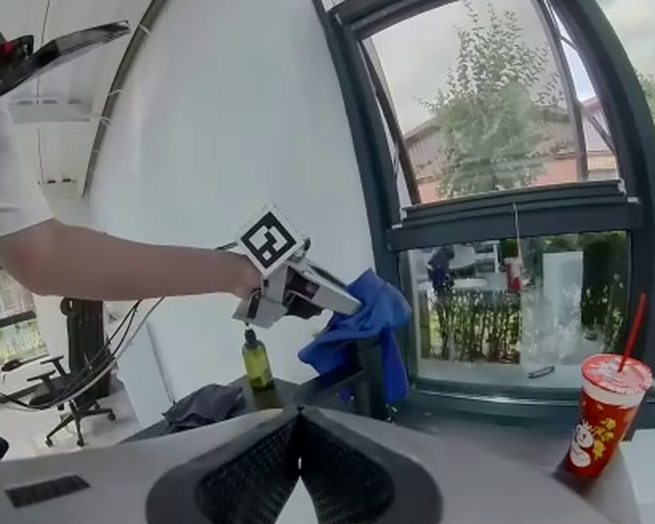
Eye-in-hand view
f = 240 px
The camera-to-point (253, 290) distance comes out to 32.0 cm.
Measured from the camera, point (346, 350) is 35.0 cm away.
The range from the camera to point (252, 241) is 28.1 cm.
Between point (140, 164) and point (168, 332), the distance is 104.2 cm.
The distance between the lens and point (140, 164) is 116.9 cm.
